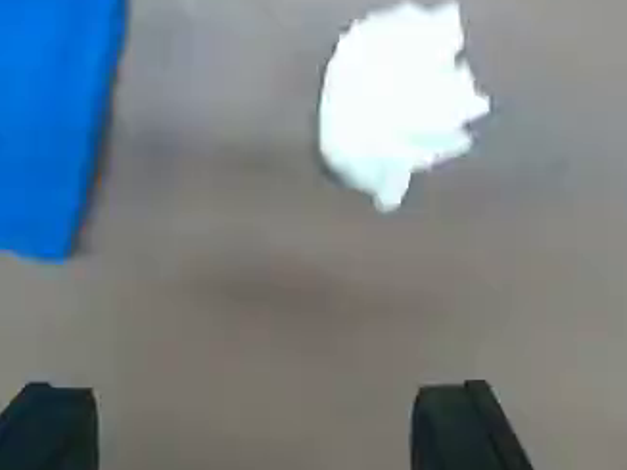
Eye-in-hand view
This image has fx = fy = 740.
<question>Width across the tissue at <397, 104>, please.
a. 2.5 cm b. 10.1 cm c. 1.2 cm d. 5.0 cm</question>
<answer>b</answer>
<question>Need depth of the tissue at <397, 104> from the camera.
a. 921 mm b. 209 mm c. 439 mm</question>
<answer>c</answer>
